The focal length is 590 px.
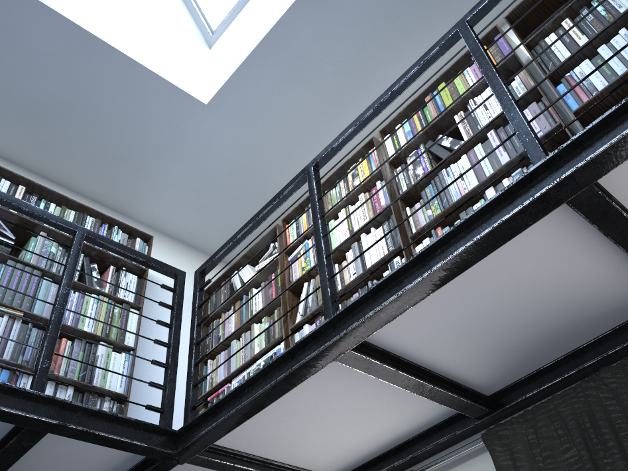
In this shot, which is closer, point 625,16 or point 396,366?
point 396,366

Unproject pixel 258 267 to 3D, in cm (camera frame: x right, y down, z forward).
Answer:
(-36, 20, 385)

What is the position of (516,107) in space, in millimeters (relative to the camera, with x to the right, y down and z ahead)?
(588, -370, 1684)

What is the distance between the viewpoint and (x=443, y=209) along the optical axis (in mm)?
2743

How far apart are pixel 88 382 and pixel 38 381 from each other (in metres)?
0.92

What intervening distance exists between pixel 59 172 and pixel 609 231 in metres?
3.41

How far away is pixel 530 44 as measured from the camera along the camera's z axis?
2753mm

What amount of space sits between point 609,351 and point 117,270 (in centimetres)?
274

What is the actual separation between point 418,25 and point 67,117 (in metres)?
2.19

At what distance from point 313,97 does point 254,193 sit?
0.88 m

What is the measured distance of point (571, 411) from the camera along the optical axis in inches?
81.1

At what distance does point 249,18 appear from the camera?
3.70m

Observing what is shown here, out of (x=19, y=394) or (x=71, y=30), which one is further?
(x=71, y=30)

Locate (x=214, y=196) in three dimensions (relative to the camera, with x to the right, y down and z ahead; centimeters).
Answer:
(-70, -28, 416)

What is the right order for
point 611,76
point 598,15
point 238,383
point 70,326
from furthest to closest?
point 238,383, point 70,326, point 598,15, point 611,76

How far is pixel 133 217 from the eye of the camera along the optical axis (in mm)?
4245

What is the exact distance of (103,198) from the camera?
161 inches

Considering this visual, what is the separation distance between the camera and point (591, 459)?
6.37 ft

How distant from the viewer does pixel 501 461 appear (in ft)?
7.24

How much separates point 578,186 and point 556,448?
41.9 inches

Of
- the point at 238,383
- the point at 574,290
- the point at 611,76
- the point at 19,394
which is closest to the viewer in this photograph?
the point at 574,290

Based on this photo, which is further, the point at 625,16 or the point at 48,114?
the point at 48,114

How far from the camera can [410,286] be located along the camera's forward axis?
169 cm
